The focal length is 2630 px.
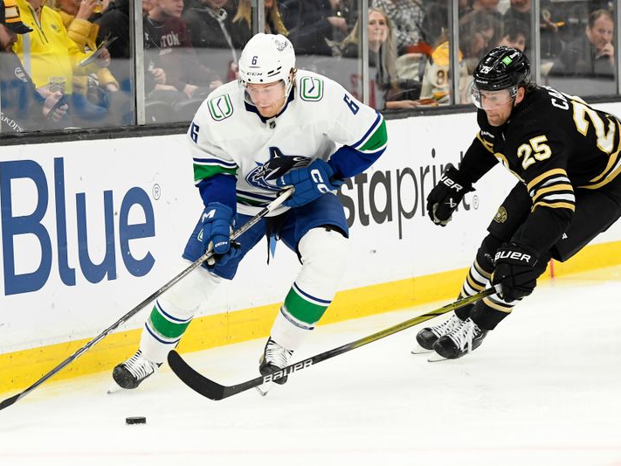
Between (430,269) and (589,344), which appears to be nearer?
(589,344)

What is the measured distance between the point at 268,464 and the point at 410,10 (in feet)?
21.2

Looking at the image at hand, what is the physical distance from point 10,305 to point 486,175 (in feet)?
15.8

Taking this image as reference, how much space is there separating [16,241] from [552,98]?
1842 mm

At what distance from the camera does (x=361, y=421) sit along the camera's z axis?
774 cm

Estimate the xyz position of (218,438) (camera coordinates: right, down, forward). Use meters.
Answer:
(-0.26, 0.58, 7.38)

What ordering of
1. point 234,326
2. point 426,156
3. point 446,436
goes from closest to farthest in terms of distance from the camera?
point 446,436 < point 234,326 < point 426,156

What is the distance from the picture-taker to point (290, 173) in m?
8.08

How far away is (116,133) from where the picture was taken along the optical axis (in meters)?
9.64

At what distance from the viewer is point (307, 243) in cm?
813

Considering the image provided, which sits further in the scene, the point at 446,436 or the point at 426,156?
the point at 426,156

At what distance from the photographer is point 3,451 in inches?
283

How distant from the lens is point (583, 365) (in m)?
9.30

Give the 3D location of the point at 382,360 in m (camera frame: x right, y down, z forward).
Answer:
(0.26, 0.47, 9.73)

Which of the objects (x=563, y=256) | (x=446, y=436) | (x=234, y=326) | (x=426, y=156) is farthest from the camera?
(x=426, y=156)

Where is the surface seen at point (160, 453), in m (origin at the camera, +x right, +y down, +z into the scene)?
(-0.40, 0.59, 7.06)

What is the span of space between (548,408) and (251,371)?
1835mm

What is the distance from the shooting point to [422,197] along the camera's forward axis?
12.4 m

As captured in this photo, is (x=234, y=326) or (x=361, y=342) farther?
(x=234, y=326)

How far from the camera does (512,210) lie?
9.16 m

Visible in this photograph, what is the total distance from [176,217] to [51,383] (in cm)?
129

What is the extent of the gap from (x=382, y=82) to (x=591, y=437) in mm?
5679

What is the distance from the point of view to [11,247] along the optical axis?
8.75 meters
